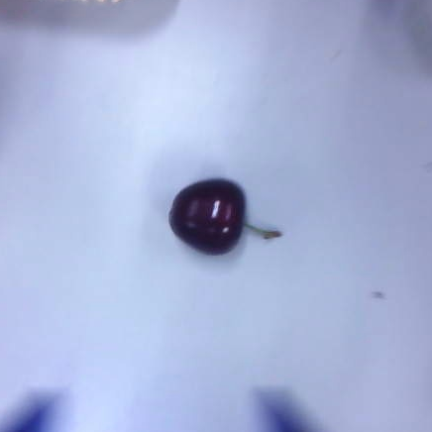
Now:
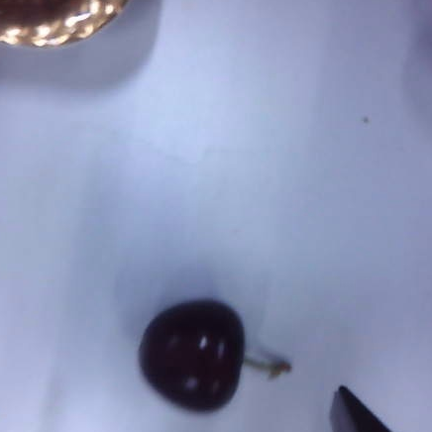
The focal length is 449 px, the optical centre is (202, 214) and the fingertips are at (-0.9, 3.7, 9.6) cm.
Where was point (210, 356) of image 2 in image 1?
[221, 212]
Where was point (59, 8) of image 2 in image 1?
out of view
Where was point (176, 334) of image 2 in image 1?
[197, 199]
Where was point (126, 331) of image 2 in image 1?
[159, 205]
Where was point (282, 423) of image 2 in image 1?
[276, 276]
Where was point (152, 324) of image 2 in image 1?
[178, 195]
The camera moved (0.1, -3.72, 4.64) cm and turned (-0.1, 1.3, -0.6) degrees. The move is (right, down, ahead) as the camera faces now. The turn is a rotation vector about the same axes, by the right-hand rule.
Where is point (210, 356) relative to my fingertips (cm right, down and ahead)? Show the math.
In image 1: (221, 212)
Lens distortion: small
Corrected for the turn = (221, 212) rotated by (0.1, -1.3, 0.6) degrees = (211, 211)
Parallax in y = 211 - 356 = -145 px
Pixels from centre = 211 - 214 = -3 px
Depth = (focal length × move down - pixels from centre × move ahead) / parallax = (449 × (-3.72) - (-3) × 4.64) / (-145) = (-1670.28 - (-13.92)) / (-145) = -1656.36 / (-145) = 11.4 cm
Right of the camera = (x - centre x) × depth / focal length = (210 - 202) × 11.4 / 449 = 0.2 cm
Down from the camera = (y - centre y) × depth / focal length = (356 - 214) × 11.4 / 449 = 3.6 cm
From the fingertips = (right, down, depth) - fingertips = (0.2, 3.6, 11.4) - (-0.9, 3.7, 9.6) = (1.1, -0.1, 1.8) cm
Between the fingers? no
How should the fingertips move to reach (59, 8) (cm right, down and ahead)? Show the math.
In image 1: out of view, so can't triangulate
Estimated depth ≈ 11.6 cm
Right of the camera = (x - centre x) × depth / focal length = (59 - 202) × 11.6 / 449 = -3.7 cm
Down from the camera = (y - centre y) × depth / focal length = (8 - 214) × 11.6 / 449 = -5.3 cm
From the fingertips = (right, down, depth) - fingertips = (-3.7, -5.3, 11.6) - (-0.9, 3.7, 9.6) = (-2.8, -9.0, 2.0) cm
Between the fingers? no
